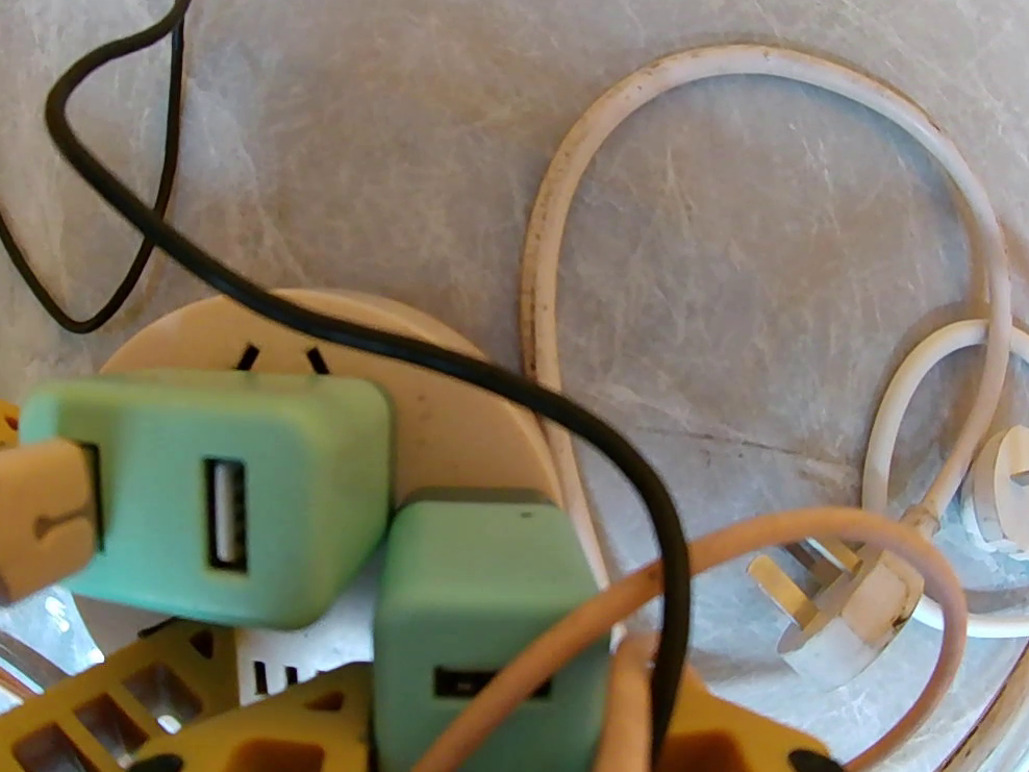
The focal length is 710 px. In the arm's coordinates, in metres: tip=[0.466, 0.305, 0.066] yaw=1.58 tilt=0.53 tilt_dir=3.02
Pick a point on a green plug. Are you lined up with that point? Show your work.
Green plug: pixel (478, 615)
Spot straight below the gripper: (482, 671)
Offset right in the image ≈ -0.003 m
Offset up in the image ≈ 0.019 m
Image right, in the arm's axes = (cos(yaw), sin(yaw)) = (cos(1.58), sin(1.58)) = (-0.009, 1.000)
Image up, in the arm's axes = (-sin(yaw), cos(yaw)) = (-1.000, -0.009)
Move = offset right * image right + offset up * image up = -0.003 * (-0.009, 1.000) + 0.019 * (-1.000, -0.009) = (-0.019, -0.003) m
Goal = tip + move = (0.466, 0.305) + (-0.019, -0.003) = (0.447, 0.302) m
Distance to move = sqrt((-0.019)^2 + (-0.003)^2) = 0.019 m
Lined up (within 0.02 m)? 0.019 < 0.02, so yes
